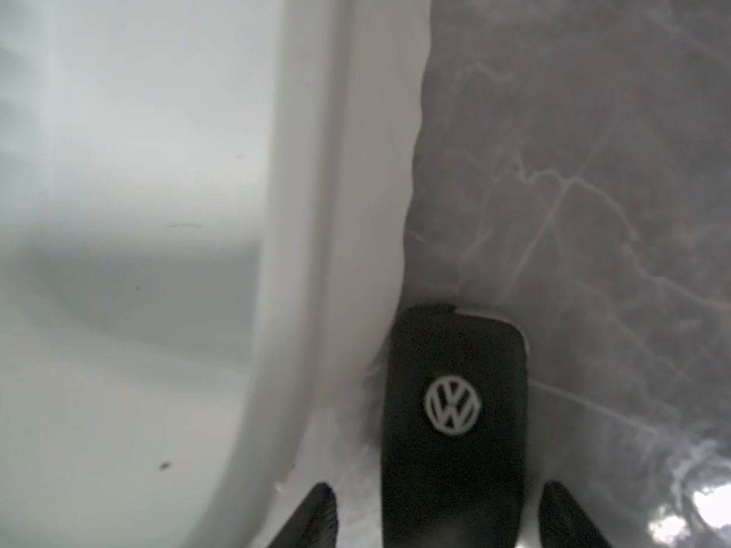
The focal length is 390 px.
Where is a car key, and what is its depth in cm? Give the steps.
Position in the image: (454, 406)
Edges: (381, 453), (524, 459)
Size in pixels = √((524 − 381)² + (459 − 453)²) = 143 px
Actual size ≈ 3.2 cm
Depth = focal length × actual size / size in pixels = 390 × 3.2 / 143 = 8.7 cm
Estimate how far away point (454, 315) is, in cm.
8.9
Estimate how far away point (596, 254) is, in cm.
9.3
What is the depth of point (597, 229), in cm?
9.2
